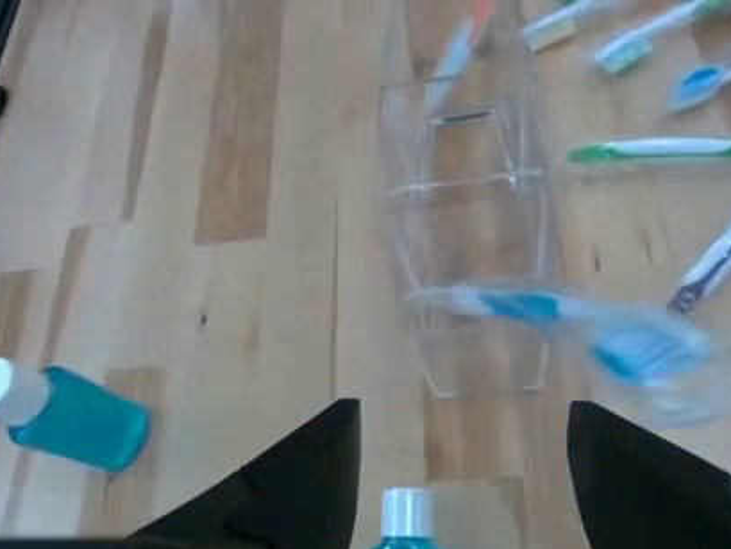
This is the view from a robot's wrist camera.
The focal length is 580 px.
Q: To reach the blue-and-white toothbrush seen at (701, 83), does the white cap seen at (6, 390) need to go left or right, judging by the image?
A: right
Q: Hey, in this wrist-cam shot, is the blue-and-white toothbrush seen at (701, 83) down or up from the white cap seen at (6, 390)?
A: up
